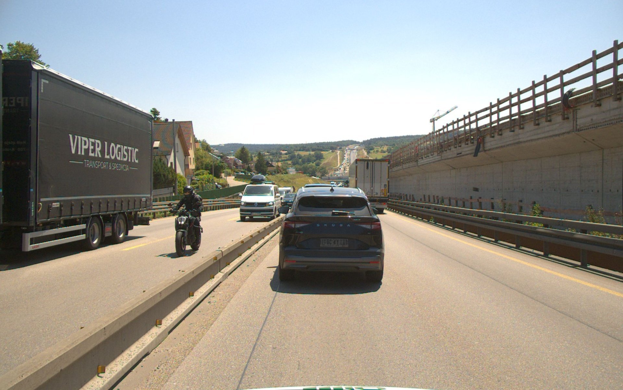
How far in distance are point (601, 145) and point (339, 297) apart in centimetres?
1462

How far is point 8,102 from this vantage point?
9800 mm

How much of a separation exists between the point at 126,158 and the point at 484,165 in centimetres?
2240

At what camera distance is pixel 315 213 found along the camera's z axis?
8244mm

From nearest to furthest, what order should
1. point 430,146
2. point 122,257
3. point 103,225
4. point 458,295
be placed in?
point 458,295 < point 122,257 < point 103,225 < point 430,146

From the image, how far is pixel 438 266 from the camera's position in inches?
444

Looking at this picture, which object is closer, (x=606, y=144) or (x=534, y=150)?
(x=606, y=144)

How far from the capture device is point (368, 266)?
27.0 feet

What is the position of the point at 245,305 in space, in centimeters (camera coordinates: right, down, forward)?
(-97, 147, 716)

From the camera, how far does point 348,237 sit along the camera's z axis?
816 centimetres

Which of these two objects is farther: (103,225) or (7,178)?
(103,225)

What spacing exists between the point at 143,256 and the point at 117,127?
166 inches

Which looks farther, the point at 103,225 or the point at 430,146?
the point at 430,146

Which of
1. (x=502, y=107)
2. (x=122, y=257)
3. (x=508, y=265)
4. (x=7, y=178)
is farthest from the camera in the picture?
(x=502, y=107)

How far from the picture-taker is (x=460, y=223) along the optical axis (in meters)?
25.2

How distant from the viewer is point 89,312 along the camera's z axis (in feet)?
21.9

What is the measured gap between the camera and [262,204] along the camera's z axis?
28553 mm

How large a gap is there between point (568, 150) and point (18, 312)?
1993 cm

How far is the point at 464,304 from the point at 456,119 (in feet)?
88.3

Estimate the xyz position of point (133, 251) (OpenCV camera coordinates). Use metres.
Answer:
(-4.74, 1.48, 13.61)

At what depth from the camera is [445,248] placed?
49.1ft

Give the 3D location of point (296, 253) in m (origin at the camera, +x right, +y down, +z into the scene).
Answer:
(-0.31, 0.92, 8.14)

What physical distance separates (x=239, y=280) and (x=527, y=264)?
21.4 feet
